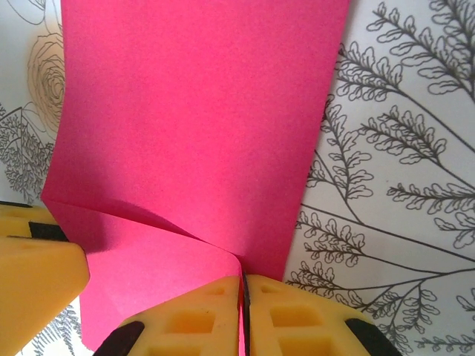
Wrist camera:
Input: The gripper needs to line up with the pink sheet at pixel (195, 98); what side-to-side move does that take?
Output: 0.014 metres left
Input: Can you tell how far the pink sheet at pixel (195, 98) is from the camera?
A: 0.138 metres B: 0.051 metres C: 0.084 metres
Output: C
Input: which way in the cam pic up or down so the jaws face the pink sheet at pixel (195, 98)
A: down B: up
Output: B
